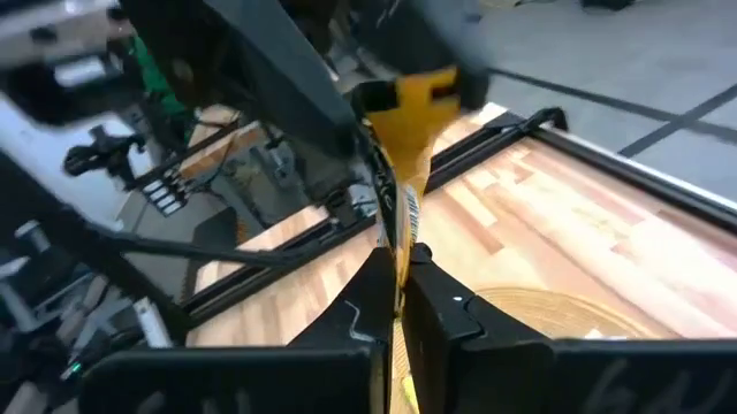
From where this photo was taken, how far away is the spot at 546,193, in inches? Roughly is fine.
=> 22 in
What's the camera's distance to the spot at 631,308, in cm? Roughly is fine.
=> 39 cm
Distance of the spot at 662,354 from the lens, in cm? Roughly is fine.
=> 4 cm
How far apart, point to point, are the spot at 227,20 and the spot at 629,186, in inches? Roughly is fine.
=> 23 in
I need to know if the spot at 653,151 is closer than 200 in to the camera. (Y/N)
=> Y
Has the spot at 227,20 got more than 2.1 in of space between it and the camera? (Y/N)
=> Y
